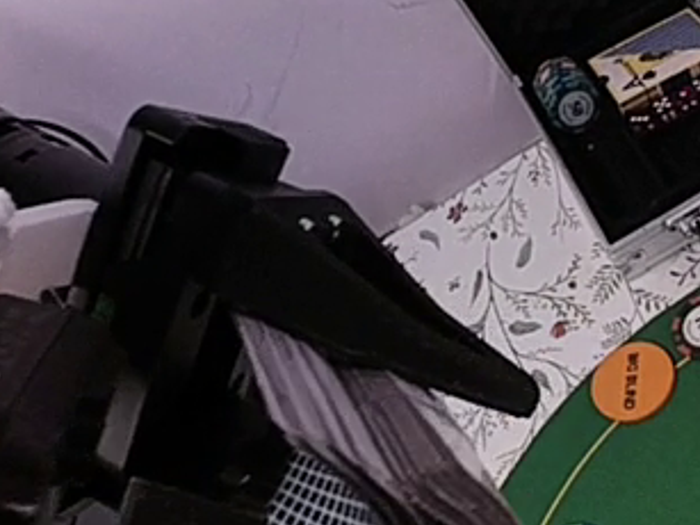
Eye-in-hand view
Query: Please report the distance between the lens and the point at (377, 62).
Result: 59.6 cm
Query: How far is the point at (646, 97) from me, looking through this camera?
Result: 49.9 cm
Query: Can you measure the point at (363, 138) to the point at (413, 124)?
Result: 4.3 cm
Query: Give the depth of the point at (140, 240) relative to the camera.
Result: 16.1 cm
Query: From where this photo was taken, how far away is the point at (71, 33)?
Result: 55.2 cm
